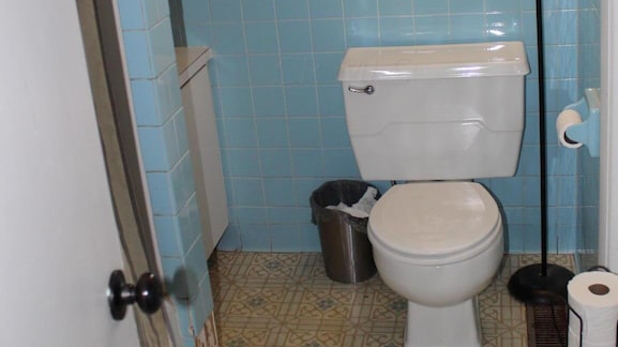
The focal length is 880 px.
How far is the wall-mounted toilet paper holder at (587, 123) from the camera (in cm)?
230.7
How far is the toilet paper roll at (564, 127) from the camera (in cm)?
236.7
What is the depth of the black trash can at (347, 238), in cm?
301.2
